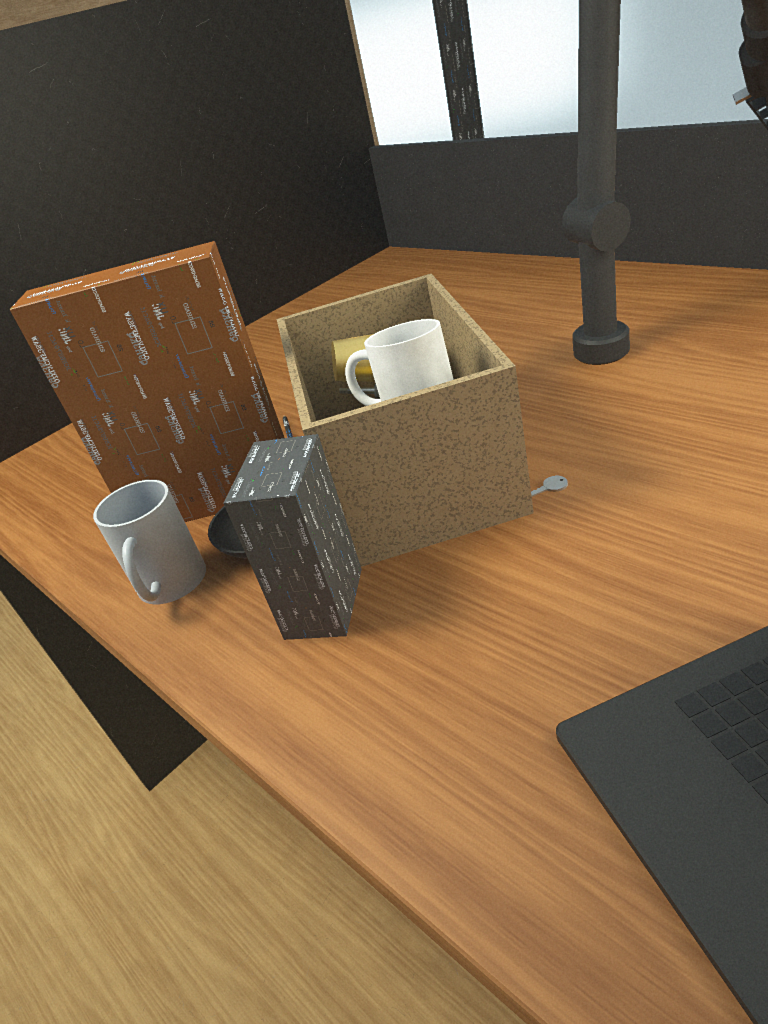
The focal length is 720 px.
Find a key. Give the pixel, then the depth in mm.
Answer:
(551, 485), 770 mm

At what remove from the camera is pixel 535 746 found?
529 mm

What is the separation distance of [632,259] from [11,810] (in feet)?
5.59

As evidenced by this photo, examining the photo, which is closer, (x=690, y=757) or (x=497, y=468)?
(x=690, y=757)

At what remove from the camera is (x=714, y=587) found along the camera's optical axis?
2.006ft

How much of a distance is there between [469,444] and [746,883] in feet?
1.33

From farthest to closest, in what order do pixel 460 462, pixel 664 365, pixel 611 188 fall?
pixel 664 365 > pixel 611 188 > pixel 460 462

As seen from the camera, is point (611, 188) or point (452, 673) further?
point (611, 188)

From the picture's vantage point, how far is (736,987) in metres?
0.38

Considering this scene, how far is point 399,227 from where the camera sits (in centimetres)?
154.1

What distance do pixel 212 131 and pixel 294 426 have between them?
599 millimetres

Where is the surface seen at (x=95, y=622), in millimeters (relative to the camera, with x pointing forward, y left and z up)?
(761, 307, -118)

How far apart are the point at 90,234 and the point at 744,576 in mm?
1059

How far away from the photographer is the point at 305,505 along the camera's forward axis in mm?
587

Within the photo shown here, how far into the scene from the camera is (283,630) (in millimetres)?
668

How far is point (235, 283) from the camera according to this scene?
1346 millimetres

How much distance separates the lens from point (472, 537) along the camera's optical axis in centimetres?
73.5

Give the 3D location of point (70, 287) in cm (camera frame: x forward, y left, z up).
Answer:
(72.5, 31.8, 22.7)
